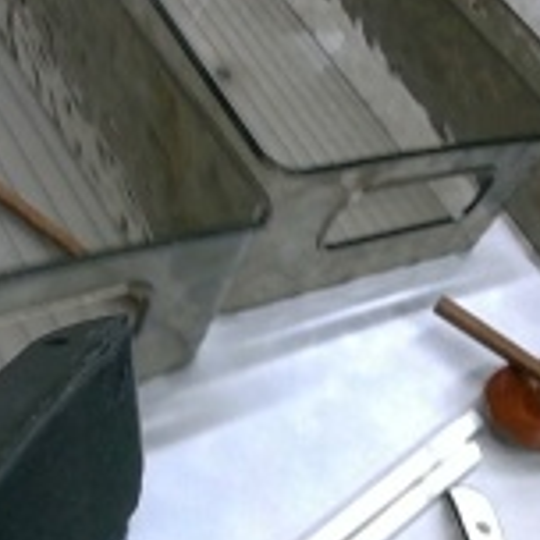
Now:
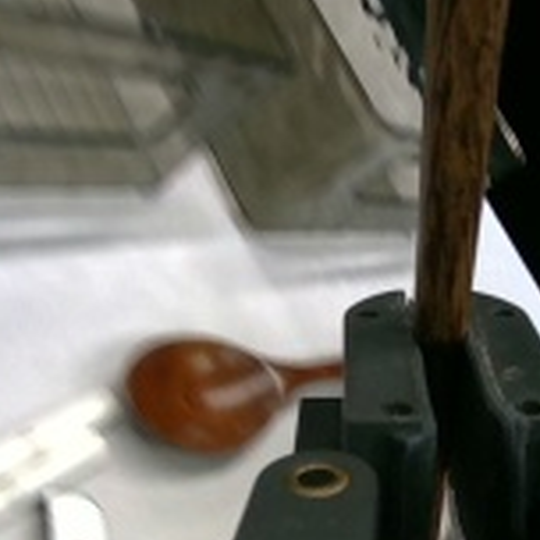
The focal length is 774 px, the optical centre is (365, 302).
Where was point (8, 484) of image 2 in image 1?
[420, 483]
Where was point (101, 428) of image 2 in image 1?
[471, 437]
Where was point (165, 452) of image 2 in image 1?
[520, 452]
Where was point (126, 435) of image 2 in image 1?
[488, 440]
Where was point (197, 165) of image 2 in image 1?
[495, 223]
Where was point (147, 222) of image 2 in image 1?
[467, 276]
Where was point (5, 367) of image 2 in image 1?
[400, 402]
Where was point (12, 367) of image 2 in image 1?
[404, 401]
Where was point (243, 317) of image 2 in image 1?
out of view
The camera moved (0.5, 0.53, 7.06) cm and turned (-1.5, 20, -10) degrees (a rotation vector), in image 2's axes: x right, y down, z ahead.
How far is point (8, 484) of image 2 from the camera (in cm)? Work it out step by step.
In image 1: (420, 483)
Lens distortion: small
With the camera's turn undone = (420, 483) rotated by (1.5, -20, 10) degrees = (113, 452)
Parallax in x = 113 − 8 = 105 px
Pixels from centre = 113 − 365 = -252 px
Depth = (focal length × move right − pixels from centre × move ahead) / parallax = (774 × 0.5 − (-252) × 7.06) / 105 = (387 − (-1779.12)) / 105 = 2166.12 / 105 = 20.6 cm
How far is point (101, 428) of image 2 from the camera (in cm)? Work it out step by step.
In image 1: (471, 437)
Lens distortion: small
With the camera's turn undone = (471, 437) rotated by (1.5, -20, 10) degrees = (175, 411)
Parallax in x = 175 − 101 = 74 px
Pixels from centre = 175 − 365 = -190 px
Depth = (focal length × move right − pixels from centre × move ahead) / parallax = (774 × 0.5 − (-190) × 7.06) / 74 = (387 − (-1341.4)) / 74 = 1728.4 / 74 = 23.4 cm
